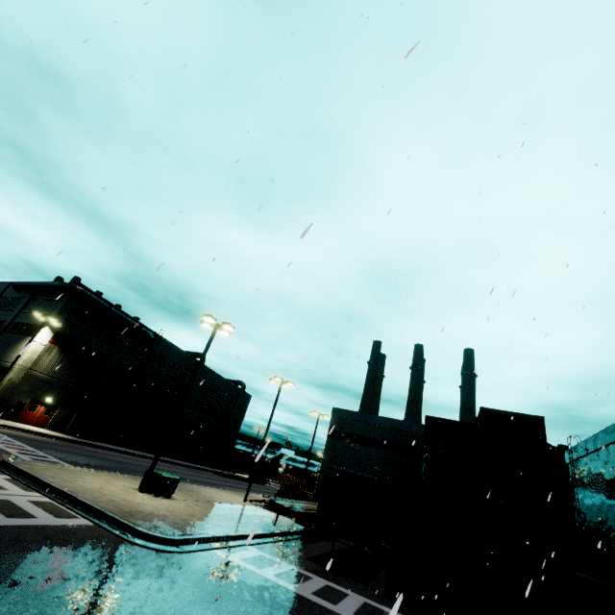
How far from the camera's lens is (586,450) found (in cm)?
2322

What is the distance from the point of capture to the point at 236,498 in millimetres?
25094

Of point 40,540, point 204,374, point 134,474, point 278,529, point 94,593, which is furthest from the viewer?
point 204,374

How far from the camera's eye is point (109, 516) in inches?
412

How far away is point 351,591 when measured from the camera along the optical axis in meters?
11.3

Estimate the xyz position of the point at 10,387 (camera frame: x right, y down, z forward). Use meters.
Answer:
(-28.82, 7.78, 29.80)

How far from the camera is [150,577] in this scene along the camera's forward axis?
7.63m

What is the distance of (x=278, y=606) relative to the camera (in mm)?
8172

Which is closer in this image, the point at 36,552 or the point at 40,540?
the point at 36,552

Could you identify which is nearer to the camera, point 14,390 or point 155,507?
point 155,507

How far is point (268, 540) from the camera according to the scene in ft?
49.2

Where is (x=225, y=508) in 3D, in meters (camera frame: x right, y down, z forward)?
(-5.00, 12.25, 18.72)

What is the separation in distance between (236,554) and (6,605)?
317 inches

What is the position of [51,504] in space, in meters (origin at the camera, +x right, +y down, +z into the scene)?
(-8.95, 6.86, 10.74)

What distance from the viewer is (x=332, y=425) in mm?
35750

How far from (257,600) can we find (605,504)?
82.7ft

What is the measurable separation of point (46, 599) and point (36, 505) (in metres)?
6.31

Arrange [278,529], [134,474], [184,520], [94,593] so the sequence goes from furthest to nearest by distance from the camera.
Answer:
[134,474] > [278,529] > [184,520] > [94,593]

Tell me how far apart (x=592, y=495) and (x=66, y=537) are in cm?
3168

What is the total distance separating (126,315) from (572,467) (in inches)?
1971

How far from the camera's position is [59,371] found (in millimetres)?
33656

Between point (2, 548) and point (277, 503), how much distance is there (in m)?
13.1

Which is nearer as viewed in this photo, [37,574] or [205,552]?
[37,574]
